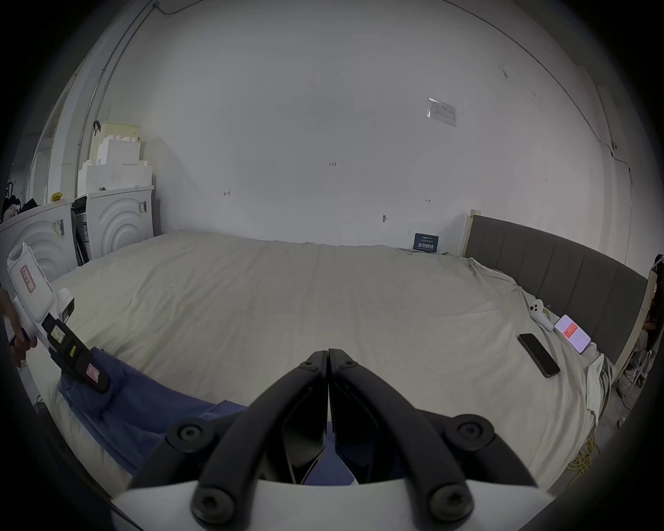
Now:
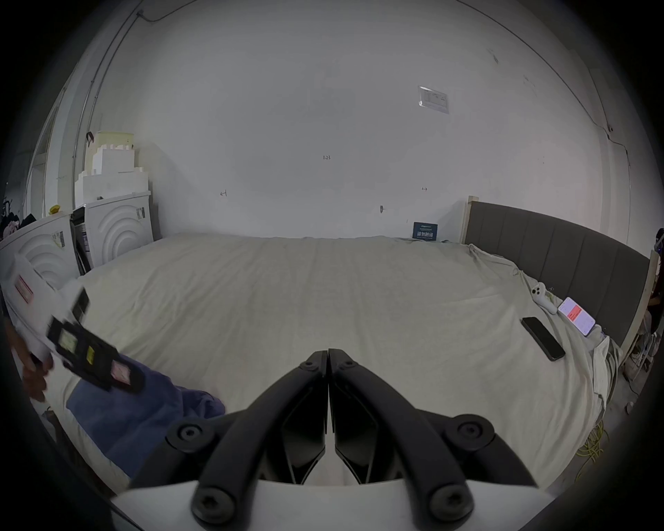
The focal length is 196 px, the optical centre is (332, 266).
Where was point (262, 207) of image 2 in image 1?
[265, 210]
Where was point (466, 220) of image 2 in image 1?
[467, 233]
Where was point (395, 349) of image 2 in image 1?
[394, 361]
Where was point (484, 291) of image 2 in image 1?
[483, 306]
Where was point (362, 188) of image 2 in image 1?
[365, 197]
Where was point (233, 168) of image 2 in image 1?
[239, 169]
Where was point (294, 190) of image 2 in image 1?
[297, 195]
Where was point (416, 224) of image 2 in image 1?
[417, 235]
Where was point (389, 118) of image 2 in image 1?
[396, 128]
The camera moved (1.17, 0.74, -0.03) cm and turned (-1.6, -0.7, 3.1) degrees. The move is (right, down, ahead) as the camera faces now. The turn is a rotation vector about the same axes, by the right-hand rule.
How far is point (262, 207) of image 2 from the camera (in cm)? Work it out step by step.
Same point in image 1: (265, 210)
Lens distortion: small
With the camera's turn undone = (265, 210) rotated by (1.6, 0.7, -3.1) degrees = (264, 208)
Shift in x = 264 - 262 = 2 px, too small to triangulate
Estimated depth: about 108.9 cm
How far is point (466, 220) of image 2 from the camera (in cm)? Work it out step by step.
Same point in image 1: (467, 233)
Lens distortion: too large to triangulate
Estimated depth: about 106.0 cm
